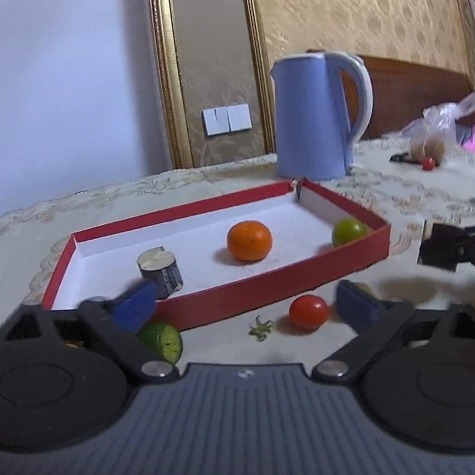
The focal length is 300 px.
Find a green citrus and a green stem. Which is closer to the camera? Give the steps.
Green citrus: pixel (349, 232), depth ≈ 26.8 cm
Green stem: pixel (261, 327), depth ≈ 20.2 cm
Compare the depths: 20.2 < 26.8
Answer: green stem
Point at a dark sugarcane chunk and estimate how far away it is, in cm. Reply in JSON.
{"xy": [160, 272], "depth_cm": 24.1}
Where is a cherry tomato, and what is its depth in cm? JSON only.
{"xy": [308, 312], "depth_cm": 19.2}
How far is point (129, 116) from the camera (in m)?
0.95
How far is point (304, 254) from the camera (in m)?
0.29
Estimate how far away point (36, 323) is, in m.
0.07
